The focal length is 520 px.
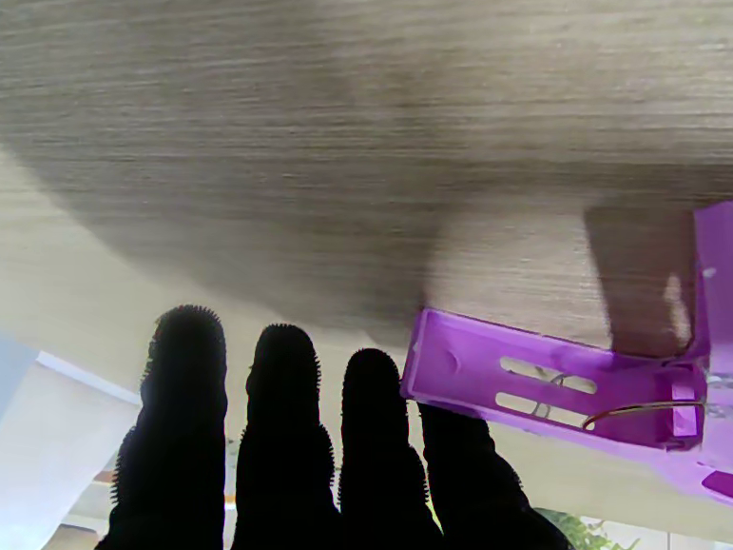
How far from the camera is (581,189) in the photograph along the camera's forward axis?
9.5 centimetres

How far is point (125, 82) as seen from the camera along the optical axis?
0.342 ft

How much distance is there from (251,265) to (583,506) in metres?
0.418

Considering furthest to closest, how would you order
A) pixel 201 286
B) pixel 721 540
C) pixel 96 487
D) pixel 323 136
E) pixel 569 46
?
pixel 96 487, pixel 721 540, pixel 201 286, pixel 323 136, pixel 569 46

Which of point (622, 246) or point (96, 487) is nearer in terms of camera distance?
point (622, 246)

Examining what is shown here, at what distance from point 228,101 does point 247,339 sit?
0.153 meters

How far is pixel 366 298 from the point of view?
16.5cm

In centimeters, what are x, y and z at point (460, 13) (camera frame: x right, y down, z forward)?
(1.3, -3.7, 7.1)

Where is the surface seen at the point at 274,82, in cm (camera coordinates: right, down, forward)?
(-1.6, -3.4, 9.3)

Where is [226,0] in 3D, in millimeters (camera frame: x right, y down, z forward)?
(-21, -42, 80)

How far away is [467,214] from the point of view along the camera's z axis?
11.2 centimetres

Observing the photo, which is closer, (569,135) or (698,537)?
(569,135)

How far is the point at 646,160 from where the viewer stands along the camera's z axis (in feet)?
0.276

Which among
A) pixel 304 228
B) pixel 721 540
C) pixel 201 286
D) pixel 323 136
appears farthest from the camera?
pixel 721 540

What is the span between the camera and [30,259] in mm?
215

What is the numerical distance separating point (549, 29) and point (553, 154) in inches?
1.00

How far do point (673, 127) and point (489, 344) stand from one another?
0.086 m

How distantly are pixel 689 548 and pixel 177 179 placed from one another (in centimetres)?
57.5

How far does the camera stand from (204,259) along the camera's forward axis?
0.171 meters

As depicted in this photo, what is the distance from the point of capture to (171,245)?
0.168 m

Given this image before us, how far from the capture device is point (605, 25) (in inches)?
2.60

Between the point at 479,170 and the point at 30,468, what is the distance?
2.027 ft
